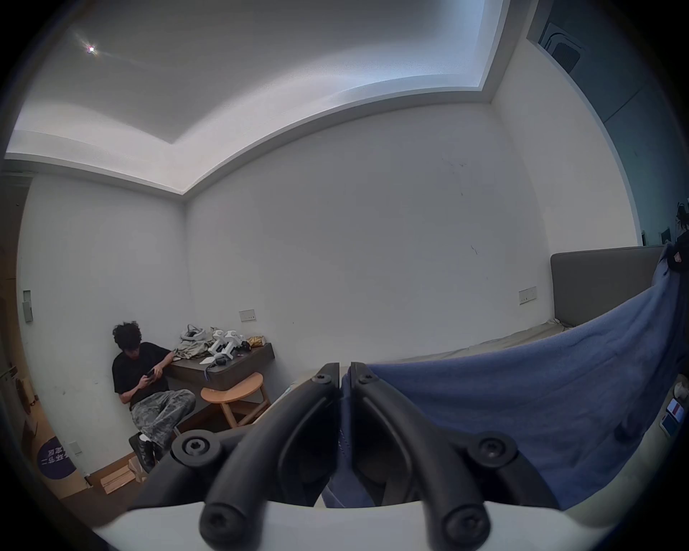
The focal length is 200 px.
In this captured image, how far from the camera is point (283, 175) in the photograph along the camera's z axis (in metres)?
1.47

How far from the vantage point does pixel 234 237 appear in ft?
5.24

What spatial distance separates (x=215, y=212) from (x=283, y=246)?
0.89 metres

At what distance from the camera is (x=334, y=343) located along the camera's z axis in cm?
140.7

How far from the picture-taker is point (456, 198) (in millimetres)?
1176

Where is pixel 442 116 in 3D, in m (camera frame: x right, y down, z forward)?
(0.763, -1.249, 1.146)

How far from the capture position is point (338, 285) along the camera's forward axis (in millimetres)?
1386

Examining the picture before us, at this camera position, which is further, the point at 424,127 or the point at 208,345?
the point at 208,345

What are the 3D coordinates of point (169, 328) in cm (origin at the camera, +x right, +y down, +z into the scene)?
(-162.3, 48.7, 139.9)

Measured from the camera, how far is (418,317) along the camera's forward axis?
1.26 meters

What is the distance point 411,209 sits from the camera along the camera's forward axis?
1253mm

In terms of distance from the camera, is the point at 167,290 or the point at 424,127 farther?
the point at 167,290

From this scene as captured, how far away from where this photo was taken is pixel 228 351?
1.19 m

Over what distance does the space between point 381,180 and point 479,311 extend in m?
1.11

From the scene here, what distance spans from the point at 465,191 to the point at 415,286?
754 mm

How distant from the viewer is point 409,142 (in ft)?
4.03

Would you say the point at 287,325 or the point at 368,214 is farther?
the point at 287,325

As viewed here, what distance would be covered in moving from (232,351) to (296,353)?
0.49m

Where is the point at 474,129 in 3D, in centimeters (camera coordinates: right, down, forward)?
(100.6, -113.7, 108.9)

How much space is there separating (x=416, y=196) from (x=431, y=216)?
16.6 cm

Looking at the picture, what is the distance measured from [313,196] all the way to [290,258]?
1.584ft
